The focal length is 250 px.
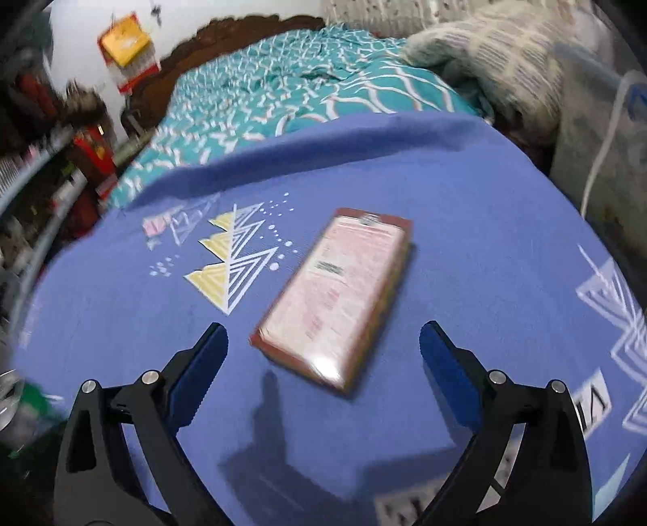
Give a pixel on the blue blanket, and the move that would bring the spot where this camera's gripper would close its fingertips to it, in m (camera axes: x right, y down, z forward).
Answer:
(485, 227), offset (0.139, -0.065, 0.053)

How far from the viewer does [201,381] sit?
7.9 cm

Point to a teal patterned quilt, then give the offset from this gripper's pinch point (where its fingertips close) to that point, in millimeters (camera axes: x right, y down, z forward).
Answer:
(283,81), offset (-158, -730, 645)

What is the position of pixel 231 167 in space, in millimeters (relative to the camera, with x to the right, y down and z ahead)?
(-125, -126, 306)

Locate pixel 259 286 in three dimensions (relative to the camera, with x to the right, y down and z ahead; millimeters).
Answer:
(-52, 21, 195)

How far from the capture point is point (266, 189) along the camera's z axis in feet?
0.966

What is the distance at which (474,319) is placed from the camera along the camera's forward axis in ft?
0.451

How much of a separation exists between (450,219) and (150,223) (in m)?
0.400

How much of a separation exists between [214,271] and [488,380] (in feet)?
0.731

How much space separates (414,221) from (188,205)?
304mm

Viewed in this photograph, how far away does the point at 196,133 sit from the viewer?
59.6cm

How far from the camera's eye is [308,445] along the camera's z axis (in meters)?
0.112

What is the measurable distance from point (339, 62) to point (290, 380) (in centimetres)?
103.1

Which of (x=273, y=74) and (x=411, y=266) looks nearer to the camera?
(x=411, y=266)

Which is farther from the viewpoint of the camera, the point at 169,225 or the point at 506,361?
the point at 169,225

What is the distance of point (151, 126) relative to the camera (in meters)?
1.364

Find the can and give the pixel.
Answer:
[10, 393]

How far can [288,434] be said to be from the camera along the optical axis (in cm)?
11.8

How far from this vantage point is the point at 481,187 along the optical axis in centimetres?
21.6

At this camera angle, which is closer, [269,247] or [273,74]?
[269,247]
